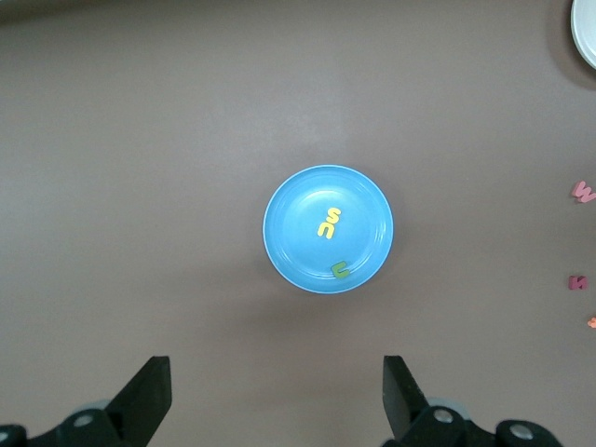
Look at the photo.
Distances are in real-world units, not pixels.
Operator: need distance the spot at pixel 461,47 to the spot at pixel 245,165
Round it.
Robot: Roughly 37 cm.
Operator: distance from the blue plate located at 295,203 to the spot at pixel 495,27? Round it.
Robot: roughly 40 cm
